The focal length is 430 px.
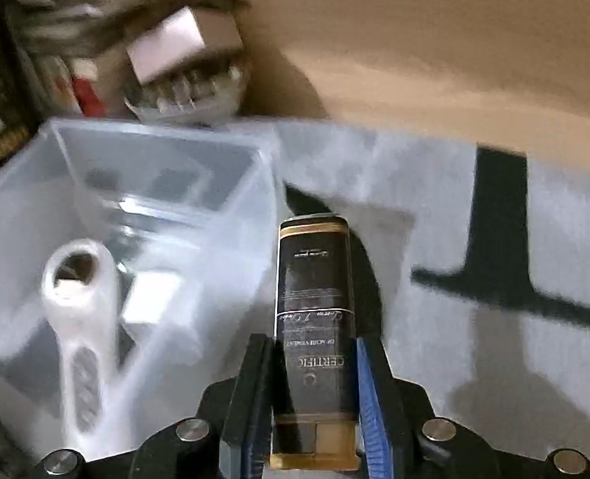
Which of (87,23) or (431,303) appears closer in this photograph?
(431,303)

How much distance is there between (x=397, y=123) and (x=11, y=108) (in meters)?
0.338

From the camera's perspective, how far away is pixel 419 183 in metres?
0.295

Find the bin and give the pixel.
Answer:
(210, 215)

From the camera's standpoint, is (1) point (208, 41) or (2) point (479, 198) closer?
(2) point (479, 198)

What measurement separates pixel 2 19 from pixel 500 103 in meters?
0.420

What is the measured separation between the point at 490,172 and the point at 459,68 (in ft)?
0.308

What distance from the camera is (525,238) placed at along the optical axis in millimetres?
255

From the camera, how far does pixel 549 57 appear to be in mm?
277

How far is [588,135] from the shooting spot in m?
0.302

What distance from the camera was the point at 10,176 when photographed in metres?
0.221

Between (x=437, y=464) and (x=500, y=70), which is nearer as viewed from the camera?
(x=437, y=464)

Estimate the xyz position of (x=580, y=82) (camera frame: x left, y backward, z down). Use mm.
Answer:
(-231, -278, -129)

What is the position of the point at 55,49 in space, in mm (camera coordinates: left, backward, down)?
(201, -296, -158)

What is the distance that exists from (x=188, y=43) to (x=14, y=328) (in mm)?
241

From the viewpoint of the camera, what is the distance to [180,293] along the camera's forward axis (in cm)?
15.1

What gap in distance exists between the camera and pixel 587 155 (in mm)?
314
